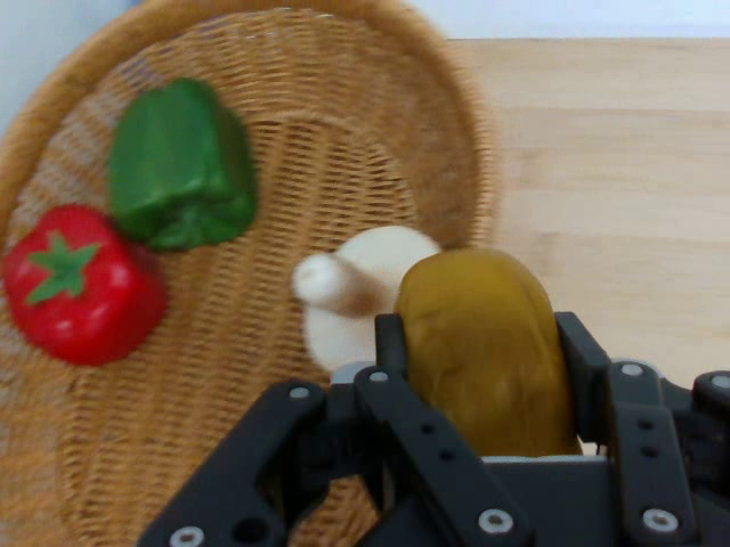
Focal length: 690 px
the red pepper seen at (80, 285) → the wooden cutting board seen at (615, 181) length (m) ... 0.272
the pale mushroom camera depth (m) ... 0.289
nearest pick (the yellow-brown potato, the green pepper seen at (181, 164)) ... yellow-brown potato
